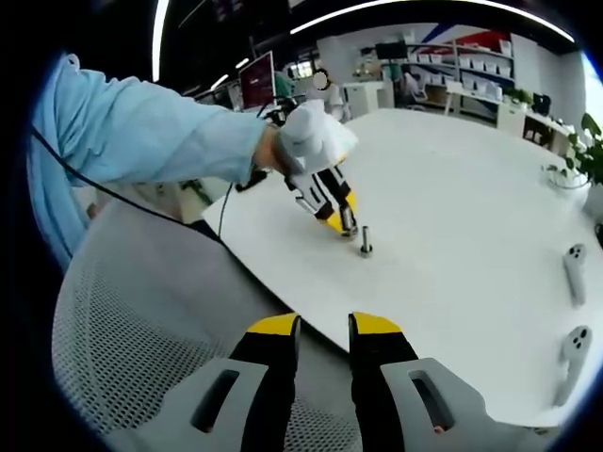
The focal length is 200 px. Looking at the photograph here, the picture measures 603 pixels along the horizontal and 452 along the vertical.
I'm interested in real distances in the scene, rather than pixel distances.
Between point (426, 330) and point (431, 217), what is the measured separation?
0.217 m

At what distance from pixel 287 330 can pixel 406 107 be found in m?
4.569

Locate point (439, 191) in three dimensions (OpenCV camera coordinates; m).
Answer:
(0.280, -0.076, 0.382)

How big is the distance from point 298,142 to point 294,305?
8.74 inches

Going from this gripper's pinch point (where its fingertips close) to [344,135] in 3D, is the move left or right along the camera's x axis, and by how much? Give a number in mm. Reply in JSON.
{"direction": "right", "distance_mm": 21}

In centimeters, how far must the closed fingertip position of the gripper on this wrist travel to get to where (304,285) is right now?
17.9

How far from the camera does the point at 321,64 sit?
3.727m

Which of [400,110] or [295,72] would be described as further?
[295,72]

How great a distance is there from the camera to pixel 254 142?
0.766ft

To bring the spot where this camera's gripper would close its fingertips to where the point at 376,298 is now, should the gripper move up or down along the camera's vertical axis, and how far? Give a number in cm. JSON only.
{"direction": "down", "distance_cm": 4.6}

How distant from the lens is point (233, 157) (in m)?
0.236

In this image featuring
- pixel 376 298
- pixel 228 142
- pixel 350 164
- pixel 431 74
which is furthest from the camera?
pixel 431 74

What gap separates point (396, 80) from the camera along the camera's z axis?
294.2 centimetres

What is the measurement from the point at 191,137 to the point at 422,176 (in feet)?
1.598

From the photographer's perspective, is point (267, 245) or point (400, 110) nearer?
point (267, 245)

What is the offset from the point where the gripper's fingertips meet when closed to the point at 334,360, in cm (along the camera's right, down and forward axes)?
(1.2, 11.4, 8.1)

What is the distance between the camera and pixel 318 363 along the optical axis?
0.689 ft

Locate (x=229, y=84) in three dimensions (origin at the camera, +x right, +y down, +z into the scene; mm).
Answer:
(-2152, -3546, 3719)

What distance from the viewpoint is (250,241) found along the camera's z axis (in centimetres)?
40.8

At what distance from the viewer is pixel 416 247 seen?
0.298 m

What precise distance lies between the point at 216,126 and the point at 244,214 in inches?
11.86

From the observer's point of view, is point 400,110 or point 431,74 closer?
point 400,110

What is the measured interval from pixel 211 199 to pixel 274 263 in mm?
2338

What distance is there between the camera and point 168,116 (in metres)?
0.171

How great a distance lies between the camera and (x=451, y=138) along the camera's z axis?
58.2cm

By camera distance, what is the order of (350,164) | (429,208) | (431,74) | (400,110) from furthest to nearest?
(431,74), (400,110), (350,164), (429,208)

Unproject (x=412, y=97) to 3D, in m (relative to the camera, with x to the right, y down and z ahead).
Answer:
(2.054, -2.716, 3.209)
